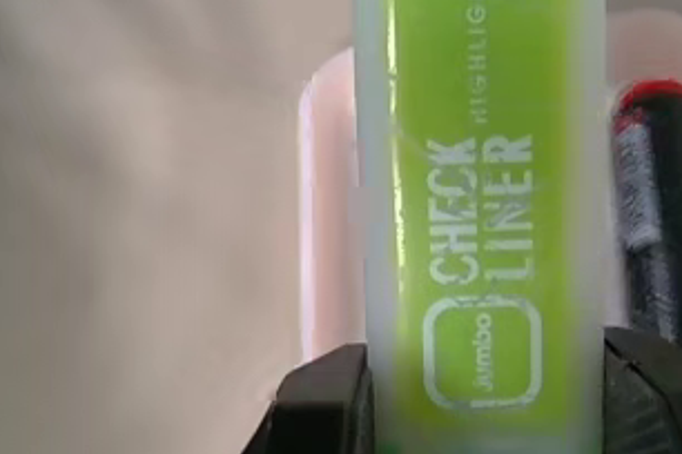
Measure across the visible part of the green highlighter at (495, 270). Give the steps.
Actual span ≈ 2.3 cm
Edges: (366, 270), (600, 270)
Span in pixels = 600 − 366 = 234 px
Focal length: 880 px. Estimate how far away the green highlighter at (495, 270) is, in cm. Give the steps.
Depth = focal length × actual span ÷ span in pixels = 880 × 2.3 ÷ 234 = 8.6 cm
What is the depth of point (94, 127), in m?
0.193
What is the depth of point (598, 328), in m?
0.088
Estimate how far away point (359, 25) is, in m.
0.088
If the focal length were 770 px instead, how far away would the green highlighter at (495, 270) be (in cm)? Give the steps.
Depth = focal length × actual span ÷ span in pixels = 770 × 2.3 ÷ 234 = 7.6 cm
